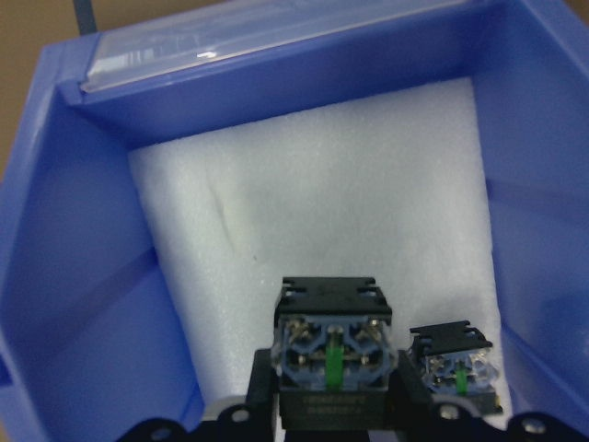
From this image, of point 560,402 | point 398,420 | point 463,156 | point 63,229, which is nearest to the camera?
point 398,420

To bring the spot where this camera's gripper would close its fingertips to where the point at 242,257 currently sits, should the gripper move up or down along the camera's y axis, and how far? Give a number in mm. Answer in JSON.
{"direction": "up", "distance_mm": 39}

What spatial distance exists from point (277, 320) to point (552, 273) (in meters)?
0.113

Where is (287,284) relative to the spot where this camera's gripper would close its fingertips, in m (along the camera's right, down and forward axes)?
(-0.016, -0.033, 0.004)

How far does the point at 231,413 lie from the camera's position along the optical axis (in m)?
0.112

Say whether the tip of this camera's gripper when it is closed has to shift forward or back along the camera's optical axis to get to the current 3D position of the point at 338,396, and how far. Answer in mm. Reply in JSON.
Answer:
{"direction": "back", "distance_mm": 24}

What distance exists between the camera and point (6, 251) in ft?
0.420

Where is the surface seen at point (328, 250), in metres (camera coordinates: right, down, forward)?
(0.016, 0.014, 0.221)

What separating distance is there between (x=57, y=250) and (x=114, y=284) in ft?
0.120

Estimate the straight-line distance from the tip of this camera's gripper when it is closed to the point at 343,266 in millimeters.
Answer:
73

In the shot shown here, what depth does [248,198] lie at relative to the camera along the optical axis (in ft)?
0.712

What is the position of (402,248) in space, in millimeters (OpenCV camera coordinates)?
(55, 13, 221)

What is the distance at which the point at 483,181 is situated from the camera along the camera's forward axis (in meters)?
0.213

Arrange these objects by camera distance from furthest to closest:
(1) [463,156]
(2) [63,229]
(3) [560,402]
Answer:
(1) [463,156] → (3) [560,402] → (2) [63,229]

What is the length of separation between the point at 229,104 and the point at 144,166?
57mm

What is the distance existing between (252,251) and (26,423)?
0.121 meters

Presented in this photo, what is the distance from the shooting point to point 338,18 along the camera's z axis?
16.6 centimetres

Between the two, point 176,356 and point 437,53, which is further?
point 176,356

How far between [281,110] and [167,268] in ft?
0.332

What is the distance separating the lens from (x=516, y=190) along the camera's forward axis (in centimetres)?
18.5

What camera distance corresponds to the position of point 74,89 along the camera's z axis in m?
0.171

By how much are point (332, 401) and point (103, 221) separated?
0.391 ft

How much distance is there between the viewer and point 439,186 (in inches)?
8.42

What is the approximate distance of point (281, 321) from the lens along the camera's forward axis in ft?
0.457

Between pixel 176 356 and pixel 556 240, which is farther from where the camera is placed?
pixel 176 356

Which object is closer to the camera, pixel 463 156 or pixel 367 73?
pixel 367 73

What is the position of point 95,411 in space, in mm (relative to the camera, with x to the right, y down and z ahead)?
(-71, 66, 150)
